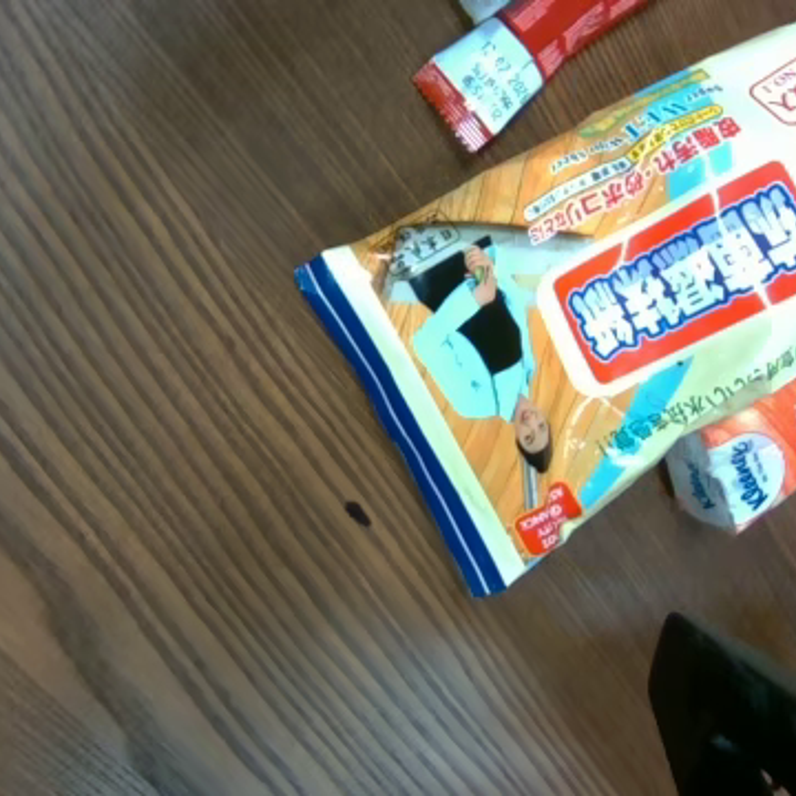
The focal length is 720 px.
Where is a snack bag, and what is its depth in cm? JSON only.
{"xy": [732, 242], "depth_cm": 23.4}
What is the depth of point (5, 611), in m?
0.253
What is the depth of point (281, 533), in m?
0.268
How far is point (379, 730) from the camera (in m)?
0.293
